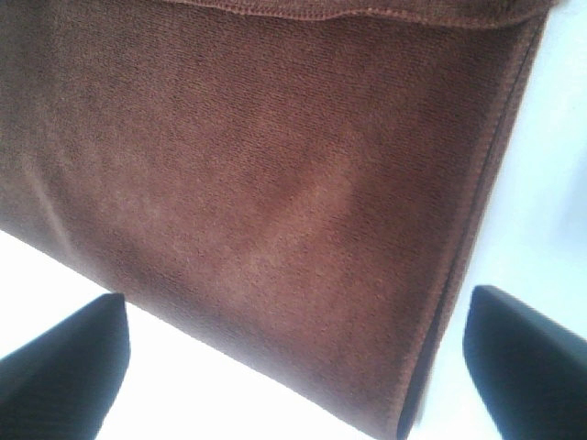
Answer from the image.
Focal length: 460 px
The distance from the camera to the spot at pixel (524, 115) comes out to 167 mm.
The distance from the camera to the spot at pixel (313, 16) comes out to 190 mm.
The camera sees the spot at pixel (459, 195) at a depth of 177 mm.
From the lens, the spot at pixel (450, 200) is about 179 mm away.
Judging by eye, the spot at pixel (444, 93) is 173 mm from the camera.
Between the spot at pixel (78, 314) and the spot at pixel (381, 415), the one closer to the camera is the spot at pixel (78, 314).
